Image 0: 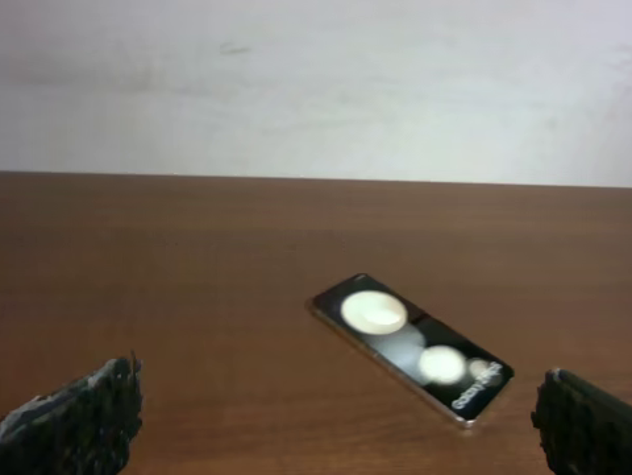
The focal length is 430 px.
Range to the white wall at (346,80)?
around 0.568 metres
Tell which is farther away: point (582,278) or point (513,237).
point (513,237)
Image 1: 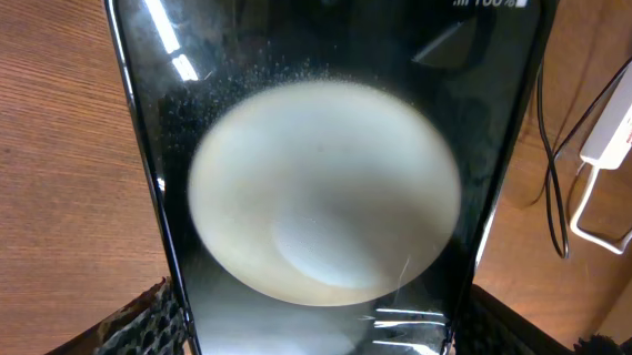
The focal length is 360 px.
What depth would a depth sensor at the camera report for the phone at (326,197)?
around 0.073 metres
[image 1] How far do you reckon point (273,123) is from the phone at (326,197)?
around 0.018 metres
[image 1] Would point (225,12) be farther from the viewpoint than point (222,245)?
no
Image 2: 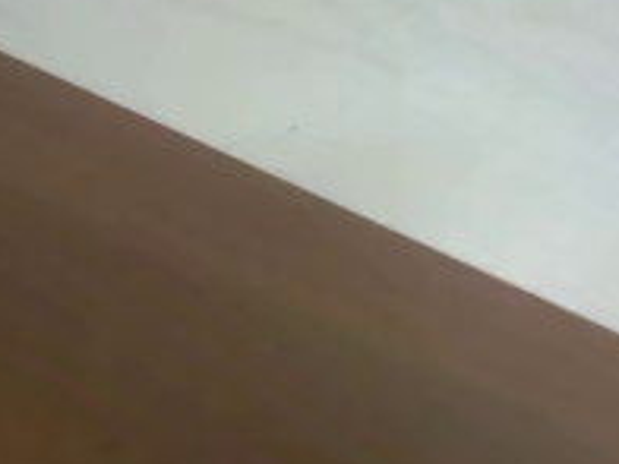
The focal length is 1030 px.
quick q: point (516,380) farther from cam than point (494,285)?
no
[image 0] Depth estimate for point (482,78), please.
around 0.571 metres
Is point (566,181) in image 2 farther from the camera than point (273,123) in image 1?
yes
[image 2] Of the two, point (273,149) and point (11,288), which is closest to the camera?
point (11,288)
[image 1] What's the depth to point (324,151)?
around 0.068 metres
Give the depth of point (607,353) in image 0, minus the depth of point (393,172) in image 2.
-0.326 metres
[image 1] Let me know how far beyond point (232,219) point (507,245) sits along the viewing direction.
around 0.373 metres
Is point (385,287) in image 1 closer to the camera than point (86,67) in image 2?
yes
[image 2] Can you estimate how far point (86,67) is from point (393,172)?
around 0.201 metres
